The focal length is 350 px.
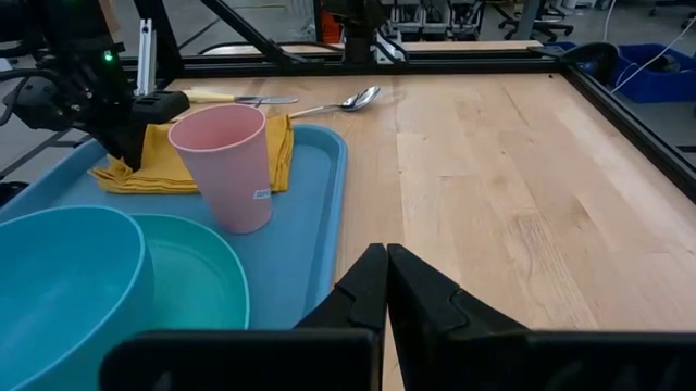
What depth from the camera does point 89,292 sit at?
27.2 cm

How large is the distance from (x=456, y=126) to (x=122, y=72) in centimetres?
41.7

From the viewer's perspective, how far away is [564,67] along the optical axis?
618 mm

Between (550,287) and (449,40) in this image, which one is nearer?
(550,287)

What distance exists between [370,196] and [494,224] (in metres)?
0.131

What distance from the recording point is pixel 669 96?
221.0cm

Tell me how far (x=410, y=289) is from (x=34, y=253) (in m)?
0.307

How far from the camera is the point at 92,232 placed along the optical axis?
0.261m

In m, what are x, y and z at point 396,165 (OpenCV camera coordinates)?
(0.058, -0.042, 0.436)

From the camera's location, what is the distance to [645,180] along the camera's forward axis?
394 mm

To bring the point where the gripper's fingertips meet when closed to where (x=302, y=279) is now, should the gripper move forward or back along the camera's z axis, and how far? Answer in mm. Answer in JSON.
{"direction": "forward", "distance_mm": 199}

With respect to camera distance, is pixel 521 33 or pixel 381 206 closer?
pixel 381 206

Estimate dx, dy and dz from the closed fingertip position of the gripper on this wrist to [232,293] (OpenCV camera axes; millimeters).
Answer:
(-102, 56, 169)

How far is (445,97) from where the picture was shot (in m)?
0.577

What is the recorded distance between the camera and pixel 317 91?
612 mm

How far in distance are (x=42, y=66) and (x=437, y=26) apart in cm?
228.5

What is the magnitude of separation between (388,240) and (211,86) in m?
0.489

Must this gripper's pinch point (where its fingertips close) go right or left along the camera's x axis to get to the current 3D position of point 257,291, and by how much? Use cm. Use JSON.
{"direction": "left", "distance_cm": 8.8}

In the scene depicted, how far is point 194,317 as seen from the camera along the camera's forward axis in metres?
0.274

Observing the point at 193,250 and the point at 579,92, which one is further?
the point at 579,92

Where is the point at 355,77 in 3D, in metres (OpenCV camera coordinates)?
(0.012, -0.225, 0.653)

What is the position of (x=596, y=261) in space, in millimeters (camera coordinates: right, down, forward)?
(220, 55, 313)

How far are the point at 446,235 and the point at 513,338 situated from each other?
1.045 feet

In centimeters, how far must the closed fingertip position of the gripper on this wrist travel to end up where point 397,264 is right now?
2.2

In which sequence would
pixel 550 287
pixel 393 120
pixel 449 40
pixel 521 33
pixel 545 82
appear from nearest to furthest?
pixel 550 287 < pixel 393 120 < pixel 545 82 < pixel 449 40 < pixel 521 33

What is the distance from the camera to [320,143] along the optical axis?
1.519 ft

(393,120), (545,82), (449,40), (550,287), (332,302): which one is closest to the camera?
(332,302)
